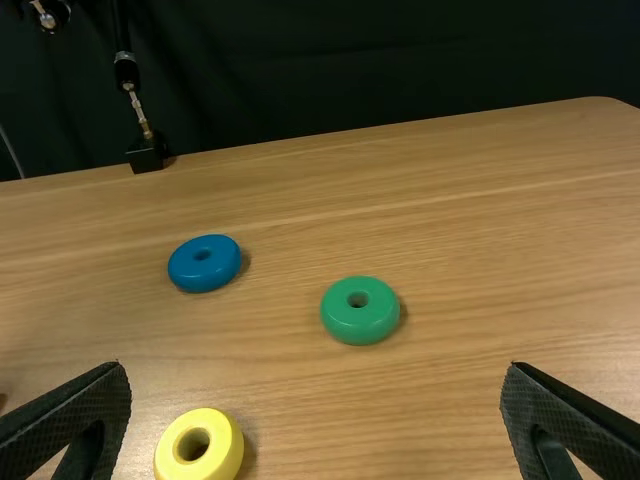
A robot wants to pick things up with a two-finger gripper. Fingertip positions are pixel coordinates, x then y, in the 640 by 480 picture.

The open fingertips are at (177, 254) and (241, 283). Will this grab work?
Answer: Yes

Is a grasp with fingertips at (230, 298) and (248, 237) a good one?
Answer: No

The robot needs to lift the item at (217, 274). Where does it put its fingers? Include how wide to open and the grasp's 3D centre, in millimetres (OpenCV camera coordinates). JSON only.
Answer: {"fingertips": [[160, 286], [251, 251]], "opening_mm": 89, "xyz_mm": [-99, 25, 362]}

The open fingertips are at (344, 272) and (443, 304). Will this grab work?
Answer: No

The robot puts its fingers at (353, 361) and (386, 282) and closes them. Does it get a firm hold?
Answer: Yes

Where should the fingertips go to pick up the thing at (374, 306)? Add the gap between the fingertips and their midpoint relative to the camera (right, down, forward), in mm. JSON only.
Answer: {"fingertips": [[307, 319], [413, 312]], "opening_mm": 79, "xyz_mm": [34, 56, 291]}

